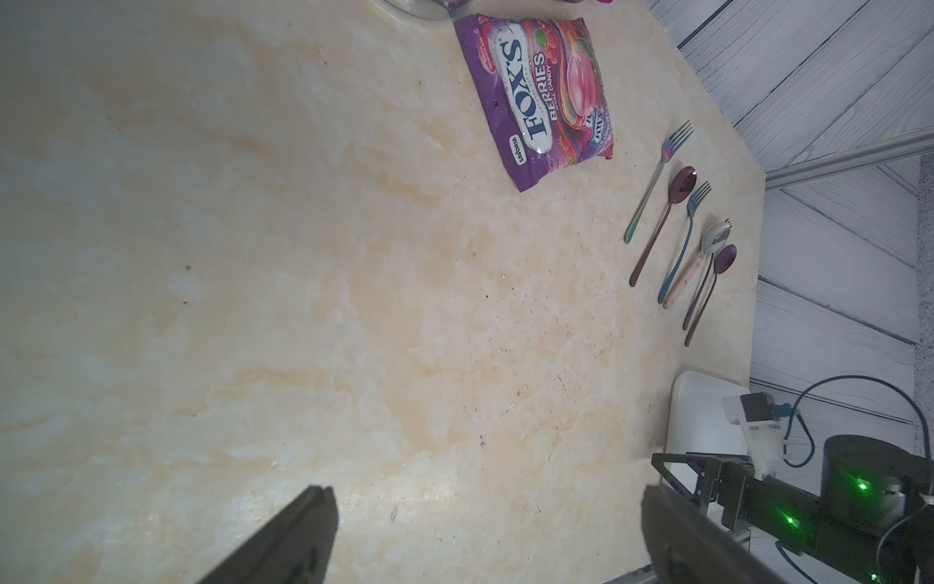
(1) How far must the end effector move forward until its tips are level with the purple candy bag at (x=530, y=59) in inches? Don't use digits.
Solution: eleven inches
(2) wrist camera: gripper needs up or down to point at the purple candy bag at (x=530, y=59)?
Solution: up
(3) From the wrist camera, does the purple candy bag at (x=530, y=59) show up left or right of the gripper?
Solution: right
